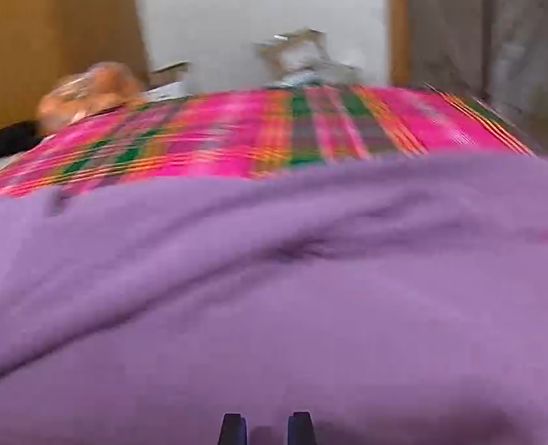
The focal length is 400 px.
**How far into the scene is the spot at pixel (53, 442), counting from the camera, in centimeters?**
13.2 cm.

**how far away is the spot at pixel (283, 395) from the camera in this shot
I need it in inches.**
5.8 in.

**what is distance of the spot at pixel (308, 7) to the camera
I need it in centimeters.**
137.3 cm.

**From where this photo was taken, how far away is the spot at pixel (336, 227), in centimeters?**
22.2 cm.

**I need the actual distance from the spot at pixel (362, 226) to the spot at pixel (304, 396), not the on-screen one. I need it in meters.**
0.110 m.

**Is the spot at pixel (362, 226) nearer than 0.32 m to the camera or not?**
Yes.

